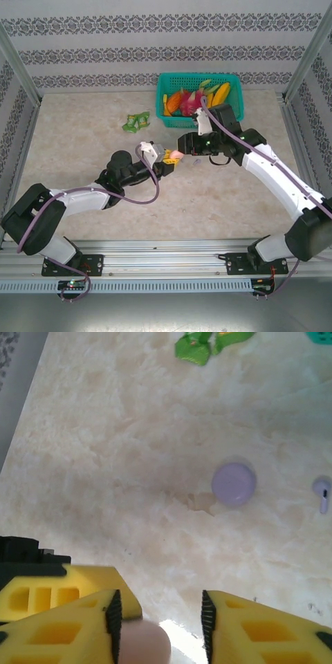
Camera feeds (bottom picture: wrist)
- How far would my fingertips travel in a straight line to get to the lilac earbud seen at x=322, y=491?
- about 0.235 metres
